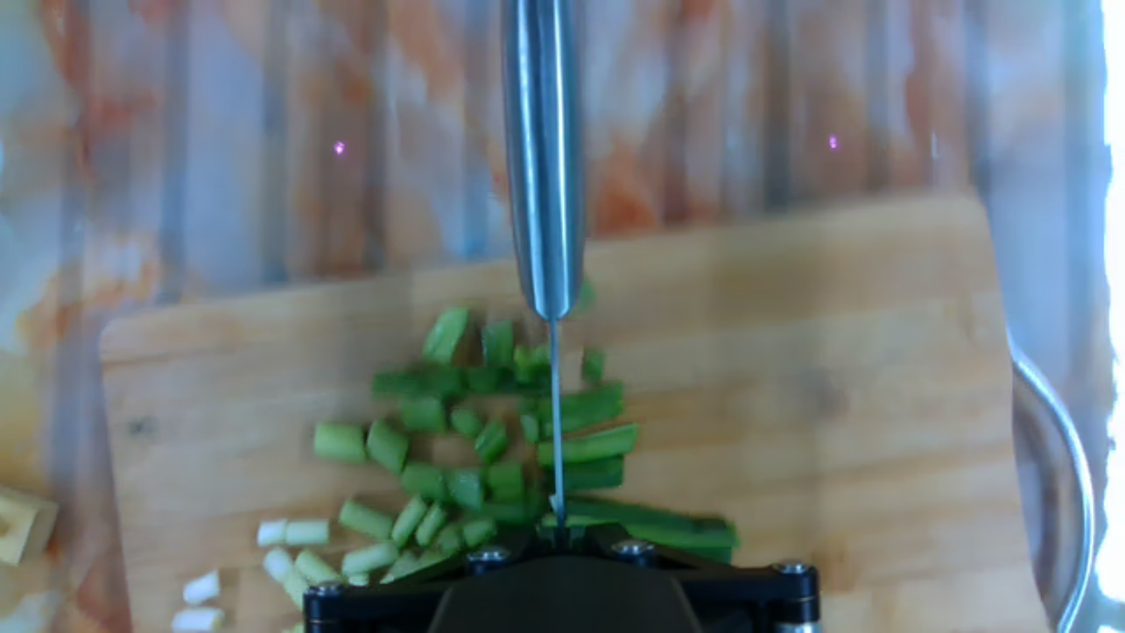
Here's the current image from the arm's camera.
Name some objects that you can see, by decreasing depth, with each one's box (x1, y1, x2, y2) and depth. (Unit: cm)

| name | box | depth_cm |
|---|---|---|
| beige wooden block | [0, 489, 58, 566] | 29.9 |
| wooden cutting board | [102, 197, 1048, 633] | 29.8 |
| chopped green onion | [582, 348, 606, 383] | 29.8 |
| chopped green onion | [482, 320, 515, 367] | 29.7 |
| chopped green onion | [538, 424, 640, 466] | 29.6 |
| chopped green onion | [401, 397, 446, 433] | 29.4 |
| chopped green onion | [450, 406, 483, 440] | 29.4 |
| chopped green onion | [422, 308, 469, 364] | 29.4 |
| chopped green onion | [313, 422, 367, 462] | 29.3 |
| chopped green onion | [475, 420, 508, 464] | 29.2 |
| chopped green onion | [366, 420, 410, 473] | 29.2 |
| chopped green onion | [338, 499, 394, 540] | 29.2 |
| chopped green onion | [462, 519, 497, 549] | 29.2 |
| chopped green onion | [485, 461, 524, 501] | 29.1 |
| chopped green onion | [295, 549, 343, 584] | 29.1 |
| chopped green onion | [401, 462, 448, 499] | 29.1 |
| chopped green onion | [446, 469, 485, 508] | 29.0 |
| chopped green onion | [341, 543, 399, 577] | 29.0 |
| chopped green onion | [392, 496, 429, 549] | 29.0 |
| chopped green onion | [415, 503, 448, 547] | 29.0 |

